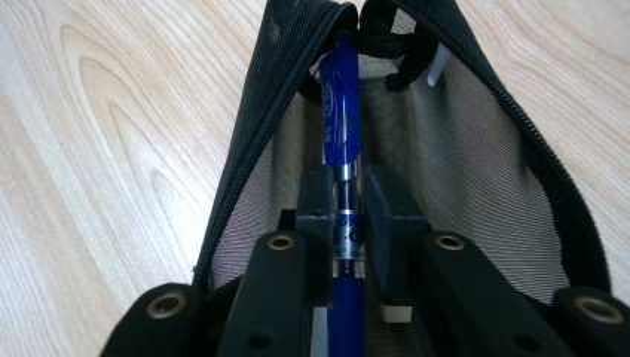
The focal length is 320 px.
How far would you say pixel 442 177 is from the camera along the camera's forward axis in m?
0.150

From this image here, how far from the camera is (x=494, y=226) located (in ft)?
0.467

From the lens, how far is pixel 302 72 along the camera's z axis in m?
0.083

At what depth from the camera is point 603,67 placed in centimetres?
15.6

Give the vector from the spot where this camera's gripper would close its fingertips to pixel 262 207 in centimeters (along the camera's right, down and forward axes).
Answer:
(-3.2, 0.5, 3.4)

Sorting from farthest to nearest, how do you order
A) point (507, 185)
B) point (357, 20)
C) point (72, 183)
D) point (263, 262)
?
point (72, 183), point (507, 185), point (357, 20), point (263, 262)

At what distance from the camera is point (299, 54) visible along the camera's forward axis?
0.258 feet

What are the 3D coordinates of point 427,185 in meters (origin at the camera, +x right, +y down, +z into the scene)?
(0.053, 0.003, 0.149)

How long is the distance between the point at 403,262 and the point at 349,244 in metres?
0.021

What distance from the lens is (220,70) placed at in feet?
0.577

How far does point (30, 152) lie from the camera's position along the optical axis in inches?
6.88

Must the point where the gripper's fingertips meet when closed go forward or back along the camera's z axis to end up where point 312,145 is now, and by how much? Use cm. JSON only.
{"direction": "forward", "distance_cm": 4.7}

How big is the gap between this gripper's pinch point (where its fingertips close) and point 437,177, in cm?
6.2

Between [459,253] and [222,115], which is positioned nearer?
[459,253]

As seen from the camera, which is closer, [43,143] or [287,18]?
[287,18]

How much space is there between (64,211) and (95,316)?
0.183 ft

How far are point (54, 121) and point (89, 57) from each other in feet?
0.139

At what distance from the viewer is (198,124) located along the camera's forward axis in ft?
0.555

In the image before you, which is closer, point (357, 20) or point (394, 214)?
point (394, 214)

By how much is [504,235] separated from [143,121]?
186 millimetres

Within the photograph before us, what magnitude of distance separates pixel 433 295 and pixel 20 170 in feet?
0.702

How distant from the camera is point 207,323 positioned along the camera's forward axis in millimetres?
63

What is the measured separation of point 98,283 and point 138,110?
9.0 cm

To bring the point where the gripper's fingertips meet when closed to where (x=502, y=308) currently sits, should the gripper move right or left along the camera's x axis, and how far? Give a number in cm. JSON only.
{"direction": "right", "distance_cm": 2.2}

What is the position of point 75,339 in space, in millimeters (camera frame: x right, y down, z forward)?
(-110, 74, 148)

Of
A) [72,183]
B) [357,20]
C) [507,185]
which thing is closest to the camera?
[357,20]

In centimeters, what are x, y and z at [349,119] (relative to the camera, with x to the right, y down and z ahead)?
(1.2, -2.0, 10.8)
